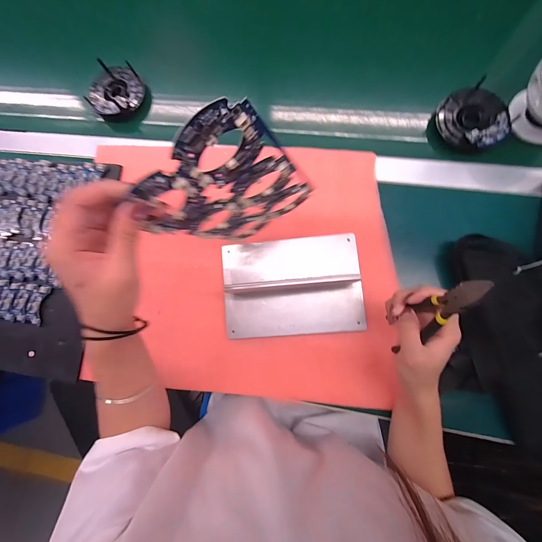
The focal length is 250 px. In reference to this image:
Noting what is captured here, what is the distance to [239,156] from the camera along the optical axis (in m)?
0.20

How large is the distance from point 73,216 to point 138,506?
23.2cm

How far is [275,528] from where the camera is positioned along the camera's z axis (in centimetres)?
19.0

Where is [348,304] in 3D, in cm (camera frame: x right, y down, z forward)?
(11.1, 4.8, 35.9)

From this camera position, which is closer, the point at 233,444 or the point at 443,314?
the point at 443,314

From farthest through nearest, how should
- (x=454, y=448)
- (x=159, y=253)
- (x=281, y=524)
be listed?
(x=454, y=448) → (x=159, y=253) → (x=281, y=524)

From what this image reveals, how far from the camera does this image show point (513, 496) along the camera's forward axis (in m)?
0.43

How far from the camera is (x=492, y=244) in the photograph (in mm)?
322

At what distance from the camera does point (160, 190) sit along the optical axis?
0.641 feet

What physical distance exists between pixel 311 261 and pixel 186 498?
0.985ft

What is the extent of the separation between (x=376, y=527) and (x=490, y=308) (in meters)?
0.29

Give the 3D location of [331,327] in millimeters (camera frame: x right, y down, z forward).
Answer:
(86, 81, 357)

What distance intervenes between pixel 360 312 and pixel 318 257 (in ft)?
0.33

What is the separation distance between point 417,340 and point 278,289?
186 millimetres

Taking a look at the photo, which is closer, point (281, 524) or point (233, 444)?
point (281, 524)

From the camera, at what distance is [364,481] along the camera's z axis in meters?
0.26

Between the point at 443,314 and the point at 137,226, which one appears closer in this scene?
the point at 137,226

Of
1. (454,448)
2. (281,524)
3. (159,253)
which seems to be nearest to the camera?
(281,524)

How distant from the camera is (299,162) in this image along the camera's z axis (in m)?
0.40

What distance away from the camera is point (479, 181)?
50.8 cm

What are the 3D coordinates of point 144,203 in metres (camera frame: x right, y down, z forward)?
(-0.097, -0.052, 0.192)

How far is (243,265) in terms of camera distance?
0.39m

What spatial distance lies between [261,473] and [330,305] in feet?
0.69
